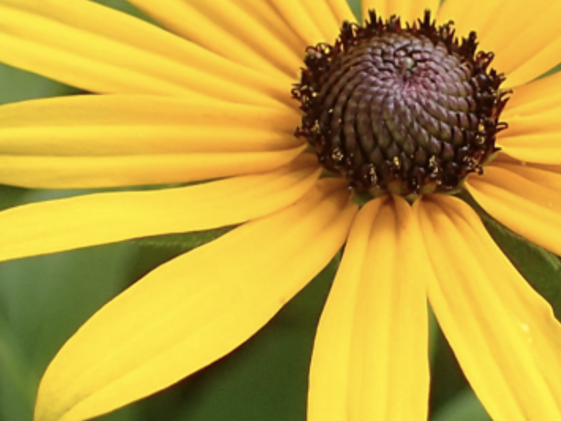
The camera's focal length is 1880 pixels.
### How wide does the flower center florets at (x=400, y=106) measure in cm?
Best guess: 1.7 centimetres.

